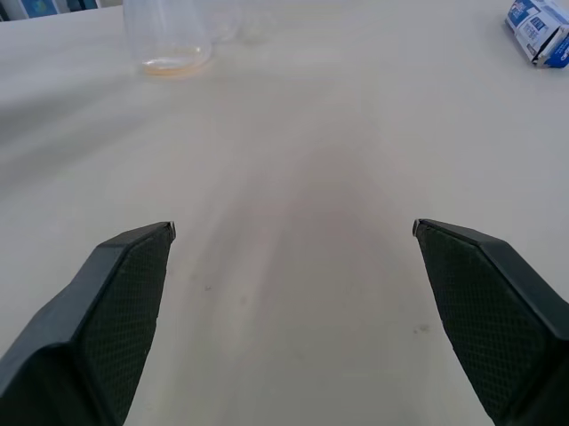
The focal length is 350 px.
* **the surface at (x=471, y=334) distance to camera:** 7 cm
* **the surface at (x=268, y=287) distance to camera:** 16 cm
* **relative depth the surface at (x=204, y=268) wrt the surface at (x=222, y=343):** 3 cm
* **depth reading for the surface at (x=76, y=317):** 6 cm
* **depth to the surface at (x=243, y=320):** 15 cm
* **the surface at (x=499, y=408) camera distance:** 7 cm
